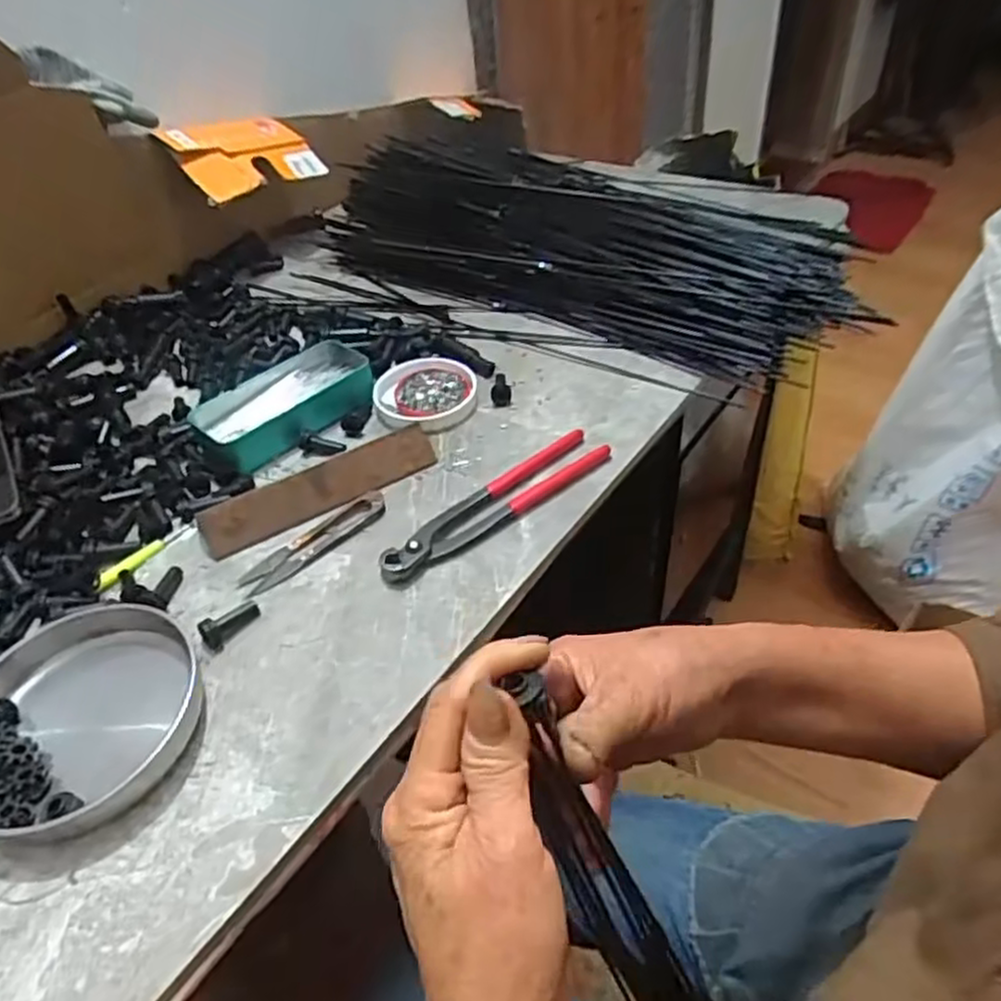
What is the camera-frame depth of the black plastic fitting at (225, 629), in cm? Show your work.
Opposite edges: (200, 638), (260, 612)
True span across the view ≈ 4.2 cm
Span in the image = √((260 - 200)² + (638 - 612)²) = 65 px
Focal length ≈ 740 px
Distance = focal length × true span / span in the image = 740 × 4.2 / 65 = 47.8 cm
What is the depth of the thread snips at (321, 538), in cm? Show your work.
Opposite edges: (242, 587), (382, 495)
True span across the view ≈ 12.0 cm
Span in the image = √((382 - 242)² + (587 - 495)²) = 168 px
Distance = focal length × true span / span in the image = 740 × 12.0 / 168 = 52.9 cm
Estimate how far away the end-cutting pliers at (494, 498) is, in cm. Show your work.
Opposite edges: (387, 583), (608, 445)
True span across the view ≈ 18.9 cm
Span in the image = √((608 - 387)² + (583 - 445)²) = 261 px
Distance = focal length × true span / span in the image = 740 × 18.9 / 261 = 53.6 cm
